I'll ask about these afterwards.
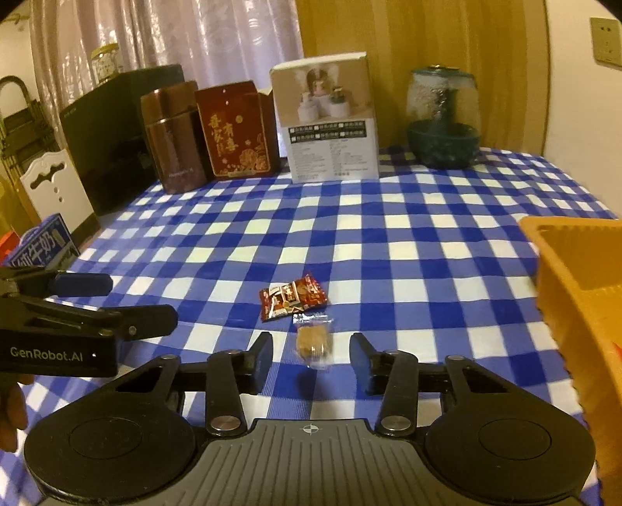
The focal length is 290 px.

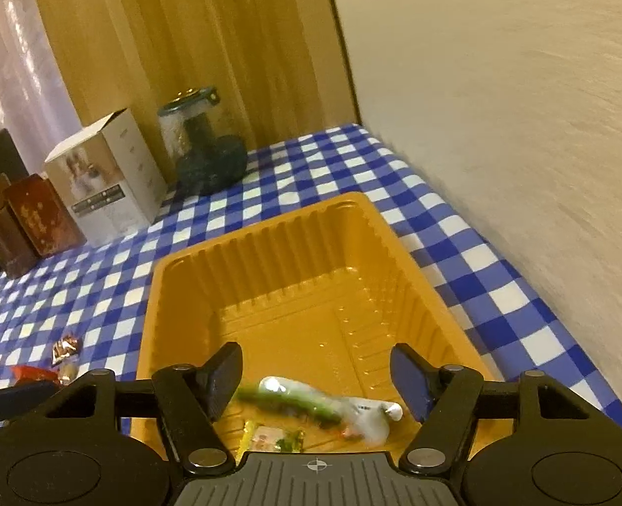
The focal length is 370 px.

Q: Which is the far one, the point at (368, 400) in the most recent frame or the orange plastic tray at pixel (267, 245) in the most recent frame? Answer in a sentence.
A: The orange plastic tray at pixel (267, 245) in the most recent frame is the more distant one.
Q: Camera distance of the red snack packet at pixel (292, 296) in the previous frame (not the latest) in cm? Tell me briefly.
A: 24 centimeters from the camera.
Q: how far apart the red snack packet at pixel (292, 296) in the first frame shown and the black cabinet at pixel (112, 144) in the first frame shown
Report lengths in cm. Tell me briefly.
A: Straight line: 72 centimeters.
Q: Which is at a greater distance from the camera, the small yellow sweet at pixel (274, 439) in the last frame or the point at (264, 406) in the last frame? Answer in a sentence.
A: The point at (264, 406) in the last frame lies farther out.
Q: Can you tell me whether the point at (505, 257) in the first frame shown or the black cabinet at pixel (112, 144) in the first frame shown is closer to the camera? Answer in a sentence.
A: I'd say the point at (505, 257) in the first frame shown.
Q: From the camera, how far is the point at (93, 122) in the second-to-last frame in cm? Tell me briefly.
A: About 55 centimeters.
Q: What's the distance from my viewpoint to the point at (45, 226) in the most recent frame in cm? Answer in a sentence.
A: It's about 57 centimeters away.
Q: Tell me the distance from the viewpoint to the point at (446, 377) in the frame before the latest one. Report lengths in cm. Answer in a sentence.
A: Its depth is about 8 centimeters.
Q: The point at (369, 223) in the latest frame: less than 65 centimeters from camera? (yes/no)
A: Yes
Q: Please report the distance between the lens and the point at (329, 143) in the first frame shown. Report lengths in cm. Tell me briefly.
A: 38 centimeters, roughly.
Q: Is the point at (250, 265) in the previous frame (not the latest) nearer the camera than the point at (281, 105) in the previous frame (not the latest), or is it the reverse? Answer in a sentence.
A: The point at (250, 265) in the previous frame (not the latest) is the nearer one.
